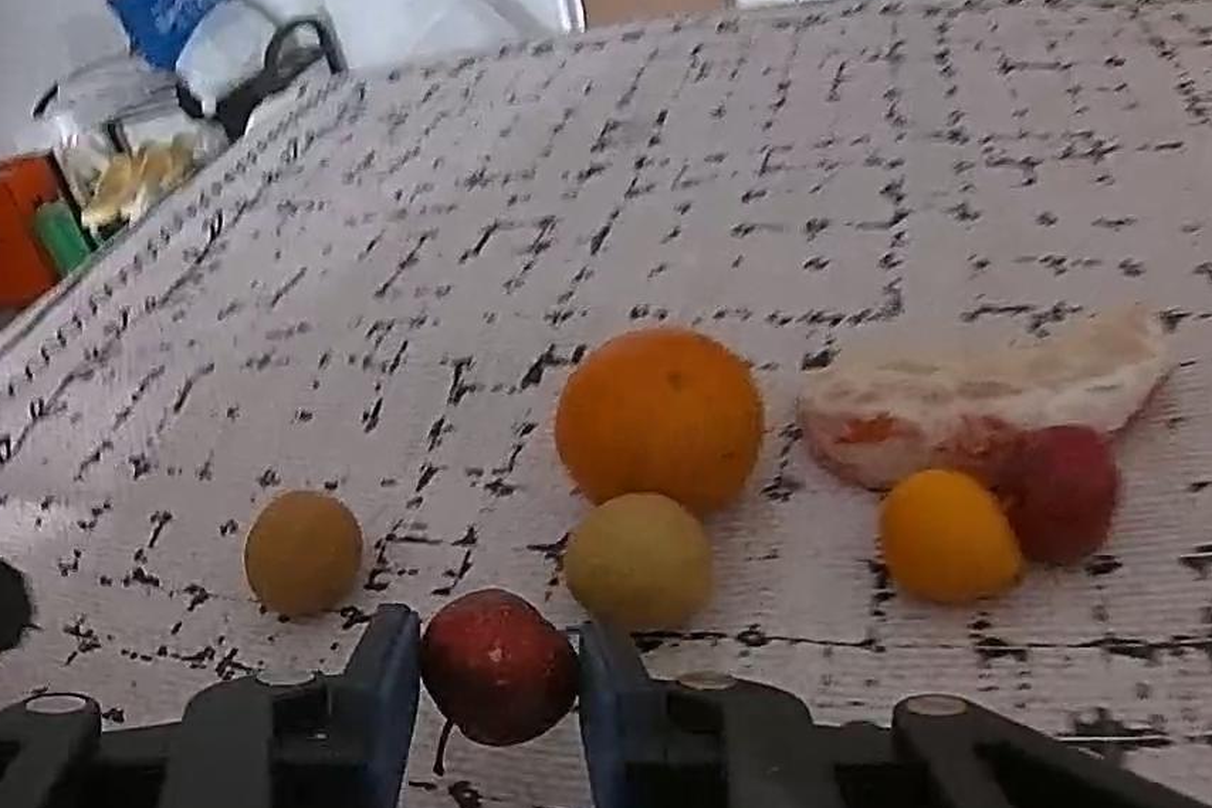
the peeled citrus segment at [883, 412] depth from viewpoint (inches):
8
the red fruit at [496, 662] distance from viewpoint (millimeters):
123
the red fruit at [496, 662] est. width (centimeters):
2
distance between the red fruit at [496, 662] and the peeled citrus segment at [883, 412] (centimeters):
11
